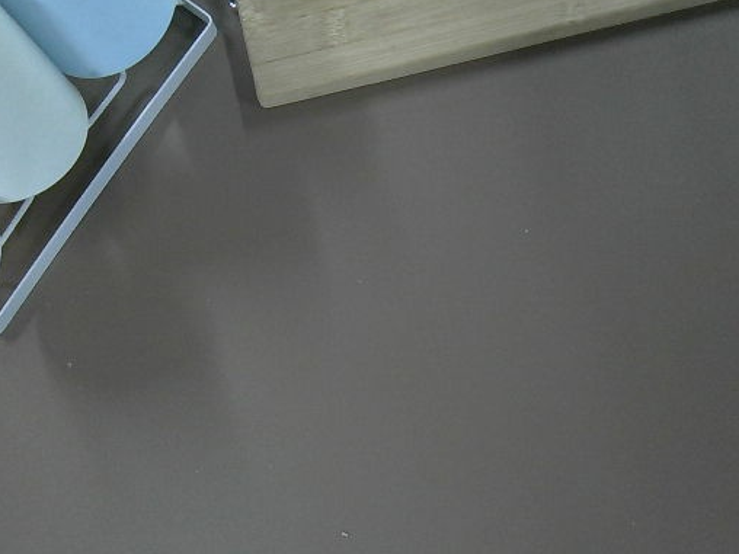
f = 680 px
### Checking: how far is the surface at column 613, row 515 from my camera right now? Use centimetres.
37.6 cm or so.

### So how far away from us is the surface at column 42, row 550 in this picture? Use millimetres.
Its depth is about 379 mm.

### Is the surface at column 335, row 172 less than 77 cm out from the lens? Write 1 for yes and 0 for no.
1

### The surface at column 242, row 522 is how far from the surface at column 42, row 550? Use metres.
roughly 0.118 m

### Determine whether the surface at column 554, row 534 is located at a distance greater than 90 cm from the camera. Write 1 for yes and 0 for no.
0

